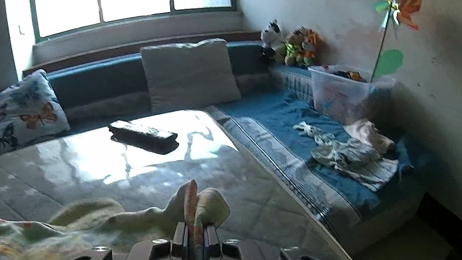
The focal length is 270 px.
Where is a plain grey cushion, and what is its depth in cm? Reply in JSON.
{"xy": [191, 75], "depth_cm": 172.6}
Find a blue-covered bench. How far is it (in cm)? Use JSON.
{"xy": [271, 115], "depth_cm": 140.8}
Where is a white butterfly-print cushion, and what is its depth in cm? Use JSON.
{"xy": [20, 115], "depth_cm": 141.6}
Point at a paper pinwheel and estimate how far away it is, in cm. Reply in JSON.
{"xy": [397, 6], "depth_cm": 74.0}
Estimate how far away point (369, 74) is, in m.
1.168
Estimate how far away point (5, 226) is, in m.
0.246
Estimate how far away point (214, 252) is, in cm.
10.0
